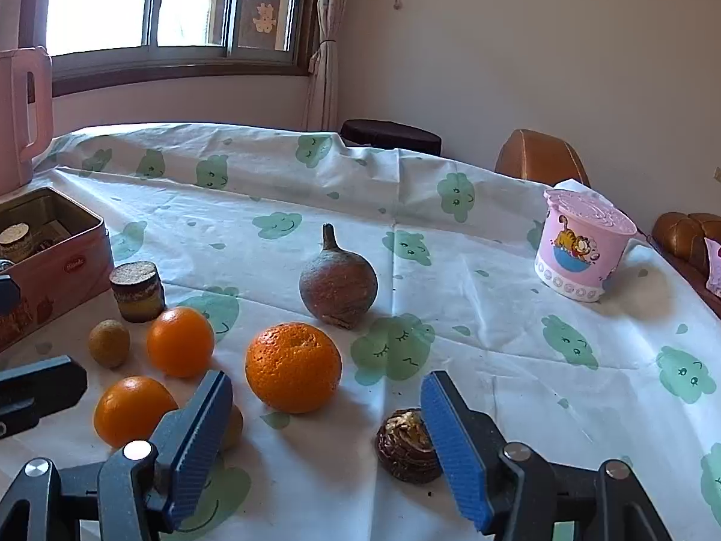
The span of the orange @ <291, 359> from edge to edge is 4.5 cm.
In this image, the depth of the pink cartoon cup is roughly 26.8 cm.
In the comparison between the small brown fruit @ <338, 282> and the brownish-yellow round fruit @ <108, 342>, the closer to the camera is the brownish-yellow round fruit.
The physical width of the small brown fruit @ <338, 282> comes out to 4.6 cm.
